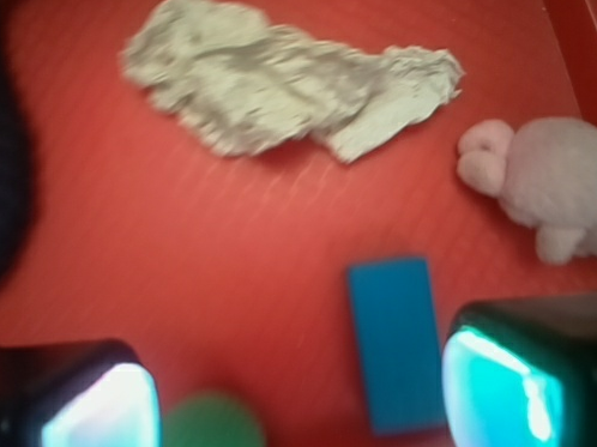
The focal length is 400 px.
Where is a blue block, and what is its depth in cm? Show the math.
Position in the image: (399, 346)
Edges: (385, 261), (412, 431)
Span in the image = √((412 − 385)² + (431 − 261)²) = 172 px
True span ≈ 6.1 cm
Depth = focal length × true span ÷ span in the image = 400 × 6.1 ÷ 172 = 14.2 cm
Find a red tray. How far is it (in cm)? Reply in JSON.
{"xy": [197, 257], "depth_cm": 15.5}
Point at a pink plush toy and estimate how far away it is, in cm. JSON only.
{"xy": [562, 179], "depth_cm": 12.1}
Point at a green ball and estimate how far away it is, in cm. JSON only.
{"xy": [213, 440], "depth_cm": 12.5}
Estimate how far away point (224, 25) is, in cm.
13.0
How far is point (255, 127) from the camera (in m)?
0.121
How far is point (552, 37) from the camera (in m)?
0.157
